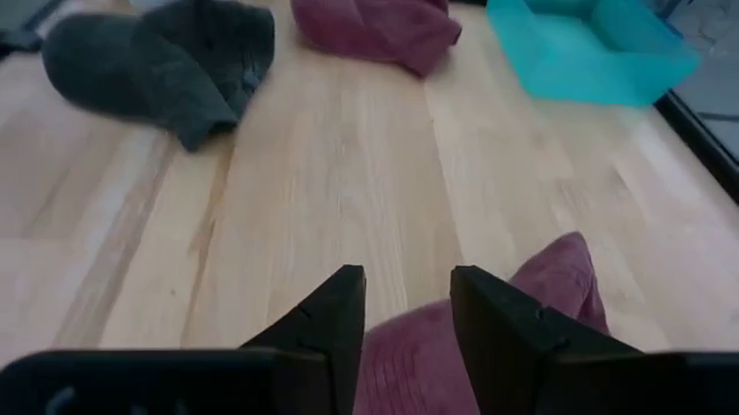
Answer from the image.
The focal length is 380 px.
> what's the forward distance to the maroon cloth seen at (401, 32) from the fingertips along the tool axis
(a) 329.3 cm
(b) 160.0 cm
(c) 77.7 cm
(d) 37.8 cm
d
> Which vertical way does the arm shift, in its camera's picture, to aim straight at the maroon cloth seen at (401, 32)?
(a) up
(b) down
a
